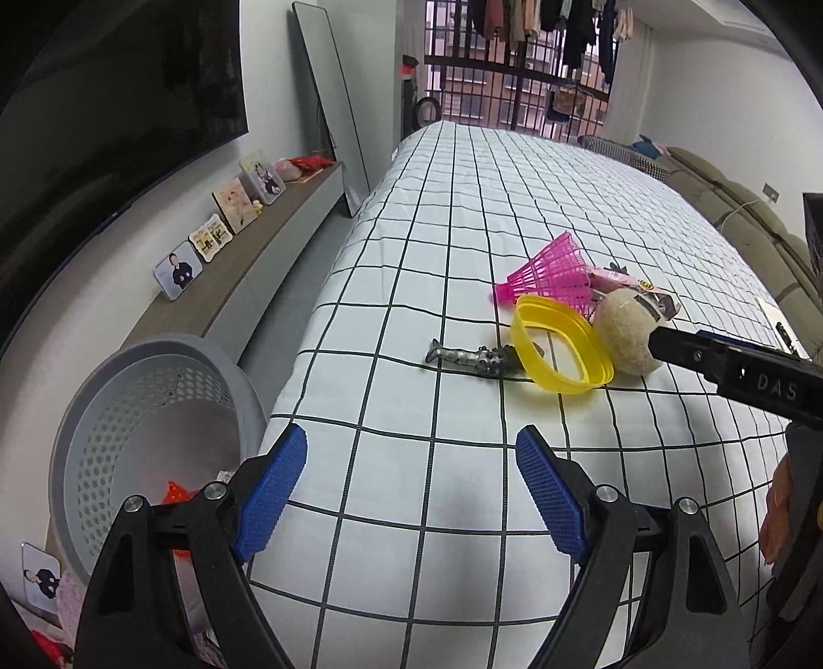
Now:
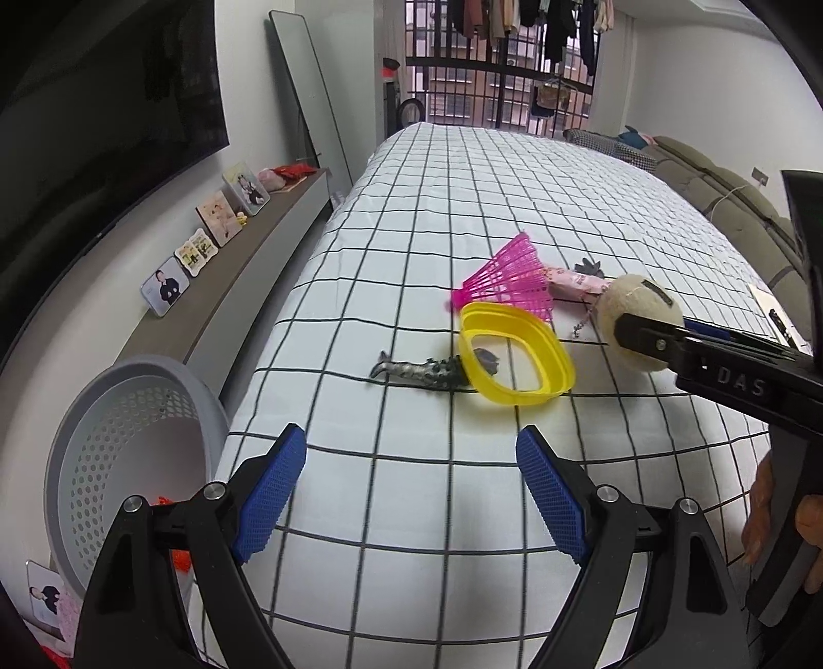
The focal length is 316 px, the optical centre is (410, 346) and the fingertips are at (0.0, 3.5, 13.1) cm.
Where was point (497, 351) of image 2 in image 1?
[541, 343]
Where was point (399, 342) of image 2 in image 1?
[448, 331]
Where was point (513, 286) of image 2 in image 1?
[557, 282]
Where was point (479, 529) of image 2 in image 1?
[532, 509]
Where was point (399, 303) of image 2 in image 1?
[444, 293]
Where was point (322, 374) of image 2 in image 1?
[375, 358]
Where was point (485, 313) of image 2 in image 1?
[533, 305]
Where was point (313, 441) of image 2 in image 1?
[368, 424]
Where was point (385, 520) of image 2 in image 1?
[443, 502]
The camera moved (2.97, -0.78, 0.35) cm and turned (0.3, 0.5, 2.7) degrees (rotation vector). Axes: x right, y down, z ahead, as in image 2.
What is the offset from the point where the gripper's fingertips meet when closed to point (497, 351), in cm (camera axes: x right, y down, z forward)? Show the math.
Same point in image 1: (541, 343)
Lens distortion: too large to triangulate
Depth by eye ≈ 19.9 cm
Right of the camera = (x - centre x) · depth / focal length = (497 - 410) · 19.9 / 316 = 5.5 cm
Down from the camera = (y - centre y) · depth / focal length = (351 - 346) · 19.9 / 316 = 0.3 cm
From the fingertips = (right, down, depth) - fingertips = (5.5, 0.3, 19.9) - (0.0, 3.5, 13.1) = (5.5, -3.2, 6.8) cm
Is that point where the fingertips would close? no
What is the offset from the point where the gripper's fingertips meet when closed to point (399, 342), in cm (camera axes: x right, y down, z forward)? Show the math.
Same point in image 1: (448, 331)
Lens distortion: small
Without the rotation = (448, 331) rotated by (-0.3, -0.5, -2.7) degrees = (444, 331)
Shift in x = 444 - 399 = 45 px
Pixels from centre = 444 - 410 = 34 px
Depth = (focal length · move right - pixels from centre · move ahead) / shift = (316 · 2.97 - 34 · 0.35) / 45 = (938.52 - 11.9) / 45 = 926.62 / 45 = 20.6 cm
Right of the camera = (x - centre x) · depth / focal length = (399 - 410) · 20.6 / 316 = -0.7 cm
Down from the camera = (y - centre y) · depth / focal length = (342 - 346) · 20.6 / 316 = -0.3 cm
From the fingertips = (right, down, depth) - fingertips = (-0.7, -0.3, 20.6) - (0.0, 3.5, 13.1) = (-0.7, -3.8, 7.5) cm
Is that point where the fingertips would close? no
